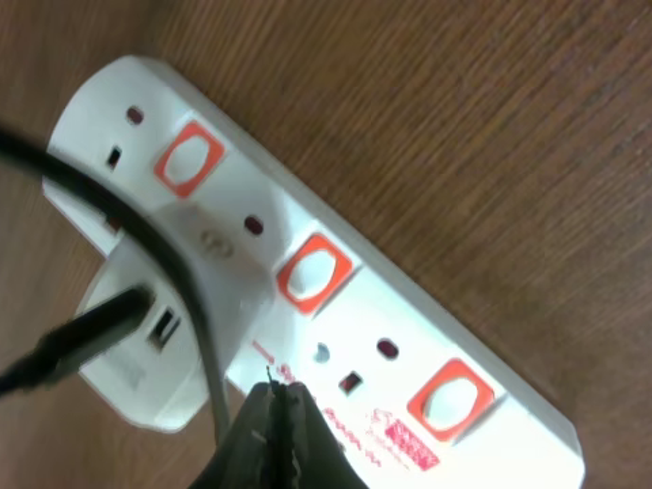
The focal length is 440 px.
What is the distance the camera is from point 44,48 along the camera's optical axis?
17.4 centimetres

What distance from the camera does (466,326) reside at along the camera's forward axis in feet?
0.486

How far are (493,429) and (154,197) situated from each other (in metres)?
0.125

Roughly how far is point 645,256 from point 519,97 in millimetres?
55

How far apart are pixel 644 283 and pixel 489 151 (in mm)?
55

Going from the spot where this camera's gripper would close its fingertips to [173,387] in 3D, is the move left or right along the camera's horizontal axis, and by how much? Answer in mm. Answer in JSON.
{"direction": "left", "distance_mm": 32}

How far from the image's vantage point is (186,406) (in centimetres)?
12.4

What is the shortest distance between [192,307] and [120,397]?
0.043 m

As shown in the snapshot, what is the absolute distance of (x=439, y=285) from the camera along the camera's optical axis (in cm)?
14.7

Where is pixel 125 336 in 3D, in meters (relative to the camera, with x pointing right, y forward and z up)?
(-0.053, 0.113, -0.025)

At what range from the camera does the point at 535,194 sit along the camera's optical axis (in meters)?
0.132

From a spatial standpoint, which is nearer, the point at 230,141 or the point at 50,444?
the point at 230,141

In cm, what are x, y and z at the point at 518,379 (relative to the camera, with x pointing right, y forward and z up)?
(5.8, 14.1, -4.1)

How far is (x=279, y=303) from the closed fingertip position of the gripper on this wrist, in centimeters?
4.6

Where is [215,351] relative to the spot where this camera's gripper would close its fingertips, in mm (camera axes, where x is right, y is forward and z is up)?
(-19, 19, 7)

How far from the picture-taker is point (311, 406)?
0.078 meters

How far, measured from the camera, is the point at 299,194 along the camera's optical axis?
140mm

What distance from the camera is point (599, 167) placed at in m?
0.126

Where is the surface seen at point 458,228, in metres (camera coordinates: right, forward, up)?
(0.040, 0.141, 0.005)

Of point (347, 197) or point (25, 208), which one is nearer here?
point (347, 197)

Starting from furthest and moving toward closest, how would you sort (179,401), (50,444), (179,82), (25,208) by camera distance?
1. (50,444)
2. (25,208)
3. (179,82)
4. (179,401)

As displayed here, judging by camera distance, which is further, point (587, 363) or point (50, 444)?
point (50, 444)

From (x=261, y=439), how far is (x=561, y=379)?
0.112 m

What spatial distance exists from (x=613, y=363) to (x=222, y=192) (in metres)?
0.127

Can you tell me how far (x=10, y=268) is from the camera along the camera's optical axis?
21.9 centimetres

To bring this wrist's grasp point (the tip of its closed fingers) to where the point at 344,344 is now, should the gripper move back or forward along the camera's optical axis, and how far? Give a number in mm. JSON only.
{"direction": "forward", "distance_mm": 41}

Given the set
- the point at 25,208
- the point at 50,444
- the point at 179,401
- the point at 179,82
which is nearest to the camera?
the point at 179,401
